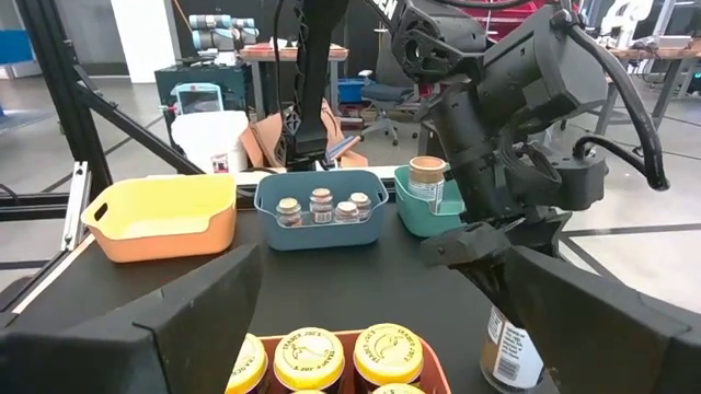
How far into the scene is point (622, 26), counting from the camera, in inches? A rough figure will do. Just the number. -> 123
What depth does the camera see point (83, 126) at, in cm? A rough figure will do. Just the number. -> 58
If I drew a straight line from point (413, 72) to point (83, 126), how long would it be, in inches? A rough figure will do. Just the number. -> 22
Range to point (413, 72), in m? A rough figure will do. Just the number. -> 0.31
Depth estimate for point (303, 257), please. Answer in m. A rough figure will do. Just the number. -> 0.54
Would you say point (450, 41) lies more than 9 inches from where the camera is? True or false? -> true
